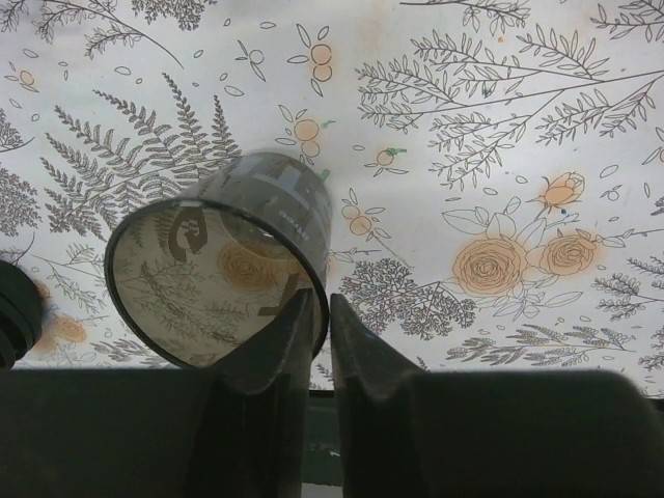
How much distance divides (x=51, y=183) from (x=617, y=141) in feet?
1.037

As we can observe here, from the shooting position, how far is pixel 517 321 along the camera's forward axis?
0.250 m

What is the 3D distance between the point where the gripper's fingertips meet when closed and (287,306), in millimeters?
26

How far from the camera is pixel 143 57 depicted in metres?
0.204

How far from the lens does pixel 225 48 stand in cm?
19.5

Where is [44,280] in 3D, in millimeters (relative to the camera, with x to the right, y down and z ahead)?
(-209, 21, 300)

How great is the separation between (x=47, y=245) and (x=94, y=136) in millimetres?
100

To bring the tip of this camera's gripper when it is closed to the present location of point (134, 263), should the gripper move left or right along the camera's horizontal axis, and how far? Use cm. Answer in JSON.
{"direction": "left", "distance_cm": 7.3}

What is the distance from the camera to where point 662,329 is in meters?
0.237

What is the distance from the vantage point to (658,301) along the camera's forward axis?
22.8cm

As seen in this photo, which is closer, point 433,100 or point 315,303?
point 315,303

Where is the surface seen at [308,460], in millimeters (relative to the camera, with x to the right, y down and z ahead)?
(-14, 187, 366)

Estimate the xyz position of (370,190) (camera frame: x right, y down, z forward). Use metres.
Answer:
(0.026, -0.034, 0.221)

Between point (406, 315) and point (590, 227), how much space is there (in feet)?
0.376

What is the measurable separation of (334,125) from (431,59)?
0.177ft

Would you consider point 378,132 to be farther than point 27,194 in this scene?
No

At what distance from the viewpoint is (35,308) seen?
0.974 feet

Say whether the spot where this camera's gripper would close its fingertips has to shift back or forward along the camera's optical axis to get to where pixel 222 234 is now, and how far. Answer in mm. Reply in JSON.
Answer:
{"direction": "forward", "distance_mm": 59}

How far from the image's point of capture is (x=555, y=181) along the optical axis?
203 millimetres

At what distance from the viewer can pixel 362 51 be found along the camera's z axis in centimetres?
18.6

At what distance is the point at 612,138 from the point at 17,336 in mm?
381

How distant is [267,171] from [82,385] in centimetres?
14.9

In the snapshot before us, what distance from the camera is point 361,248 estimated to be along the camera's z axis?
0.241 m

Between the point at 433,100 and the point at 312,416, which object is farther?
the point at 312,416

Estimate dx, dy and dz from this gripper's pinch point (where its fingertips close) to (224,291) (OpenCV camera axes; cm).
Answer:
(-4.8, 0.1, 5.3)

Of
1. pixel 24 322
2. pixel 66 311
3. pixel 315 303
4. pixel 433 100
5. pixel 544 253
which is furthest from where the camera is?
pixel 66 311

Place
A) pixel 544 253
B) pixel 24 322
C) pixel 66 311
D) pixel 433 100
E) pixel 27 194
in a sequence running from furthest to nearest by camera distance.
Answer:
1. pixel 66 311
2. pixel 24 322
3. pixel 27 194
4. pixel 544 253
5. pixel 433 100
